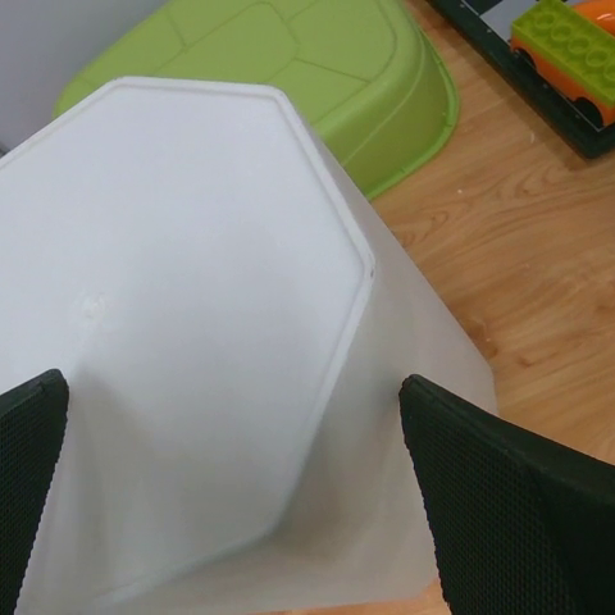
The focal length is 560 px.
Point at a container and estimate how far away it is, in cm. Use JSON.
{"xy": [347, 57], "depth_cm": 40.8}
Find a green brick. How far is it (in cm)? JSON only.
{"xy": [559, 35], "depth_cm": 37.6}
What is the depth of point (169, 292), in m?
0.14
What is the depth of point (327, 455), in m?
0.13
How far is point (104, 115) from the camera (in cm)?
17.8
